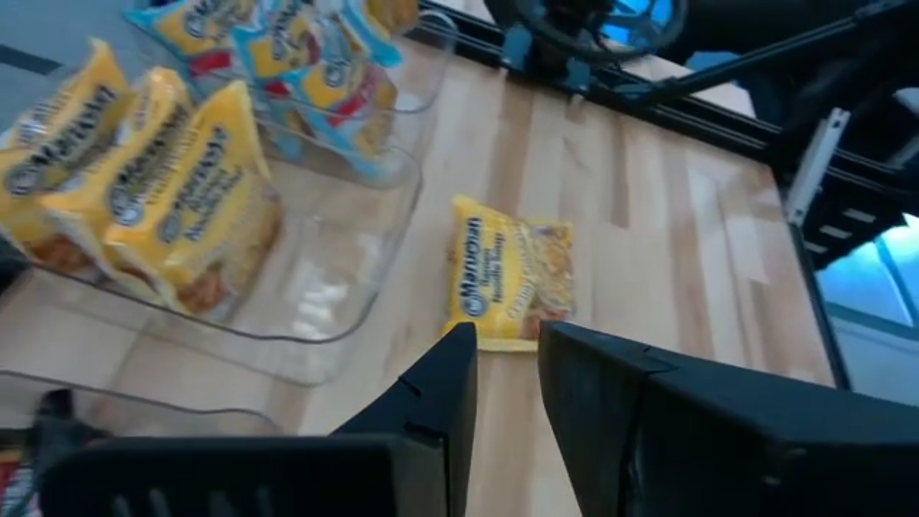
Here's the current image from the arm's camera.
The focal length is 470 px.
Q1. In a left-right flipped copy of this image, is the black noodle packet at pixel (36,445) to the left or right of the gripper?
A1. Right.

Q2. In a nearest-first ordering of the yellow packet at pixel (511,289) and the black noodle packet at pixel (36,445) by distance from the camera, would placing the black noodle packet at pixel (36,445) first be wrong or correct?
A2. Correct.

Q3. If something is placed just right of the yellow packet at pixel (511,289) in the picture, is it on the side of the yellow packet at pixel (511,289) that faces the black noodle packet at pixel (36,445)?
A3. No.

Q4. In the OpenGL convention, where the camera looks down the negative z axis, which object has the more negative z value, the yellow packet at pixel (511,289) or the black noodle packet at pixel (36,445)?
A4. The yellow packet.

